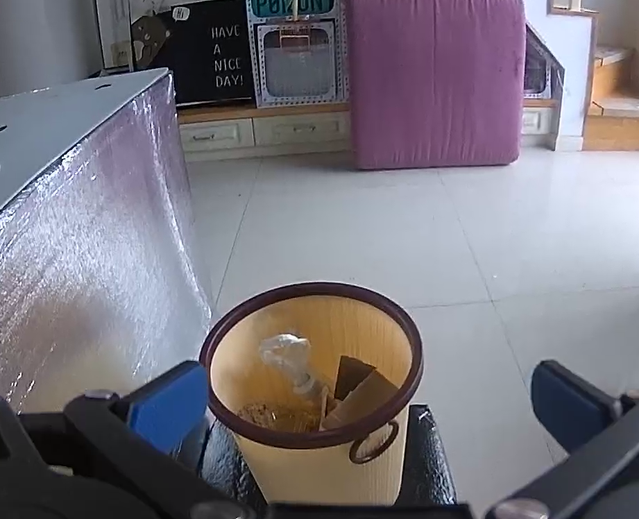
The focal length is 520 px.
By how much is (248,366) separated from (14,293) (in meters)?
0.329

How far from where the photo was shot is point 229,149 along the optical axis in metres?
2.366

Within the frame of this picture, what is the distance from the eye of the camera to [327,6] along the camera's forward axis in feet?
6.543

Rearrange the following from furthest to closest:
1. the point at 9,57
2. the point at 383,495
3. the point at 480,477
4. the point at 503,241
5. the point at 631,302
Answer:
the point at 9,57
the point at 503,241
the point at 631,302
the point at 480,477
the point at 383,495

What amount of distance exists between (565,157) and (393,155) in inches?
33.23

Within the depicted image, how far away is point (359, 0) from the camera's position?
5.963ft

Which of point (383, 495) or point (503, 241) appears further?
point (503, 241)

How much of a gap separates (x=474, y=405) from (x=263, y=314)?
25.70 inches

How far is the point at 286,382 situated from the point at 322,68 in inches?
69.19

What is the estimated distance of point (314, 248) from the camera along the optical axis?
170.4 cm

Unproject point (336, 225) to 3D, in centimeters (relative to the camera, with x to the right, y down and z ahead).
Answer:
(6.0, -11.8, 181.6)

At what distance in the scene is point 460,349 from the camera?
4.086 feet

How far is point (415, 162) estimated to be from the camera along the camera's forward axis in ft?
6.944

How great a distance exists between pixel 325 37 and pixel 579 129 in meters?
1.277

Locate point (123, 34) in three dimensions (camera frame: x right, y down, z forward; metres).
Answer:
(-1.101, -1.203, 2.497)

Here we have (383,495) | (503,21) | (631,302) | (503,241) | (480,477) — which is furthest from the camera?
(503,21)

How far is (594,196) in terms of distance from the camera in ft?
6.118

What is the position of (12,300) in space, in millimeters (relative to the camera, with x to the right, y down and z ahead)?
(-257, 36, 376)

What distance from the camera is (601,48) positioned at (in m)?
2.262

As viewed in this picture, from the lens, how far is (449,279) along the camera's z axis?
148.9cm

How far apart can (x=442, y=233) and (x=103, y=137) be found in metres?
1.342

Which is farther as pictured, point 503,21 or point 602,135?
point 602,135

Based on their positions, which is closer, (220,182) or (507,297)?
(507,297)
